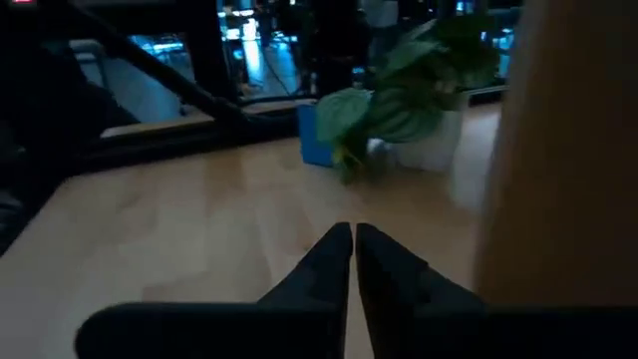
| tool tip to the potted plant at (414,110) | 226mm |
